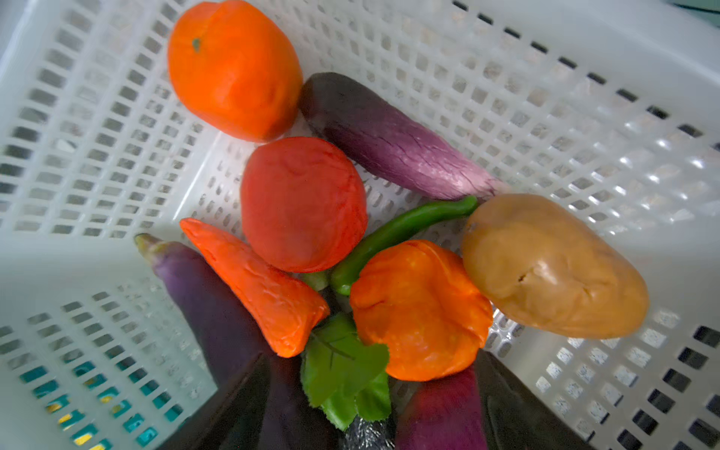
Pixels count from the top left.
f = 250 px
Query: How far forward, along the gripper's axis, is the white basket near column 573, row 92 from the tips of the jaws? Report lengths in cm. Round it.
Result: About 4 centimetres
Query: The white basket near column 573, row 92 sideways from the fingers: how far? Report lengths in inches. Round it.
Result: Right by 3 inches
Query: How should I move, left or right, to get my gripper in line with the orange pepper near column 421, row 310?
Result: Right
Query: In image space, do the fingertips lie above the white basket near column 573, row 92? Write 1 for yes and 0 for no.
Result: 0
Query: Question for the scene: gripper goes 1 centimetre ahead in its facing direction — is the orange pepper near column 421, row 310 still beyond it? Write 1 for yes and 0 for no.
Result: 1
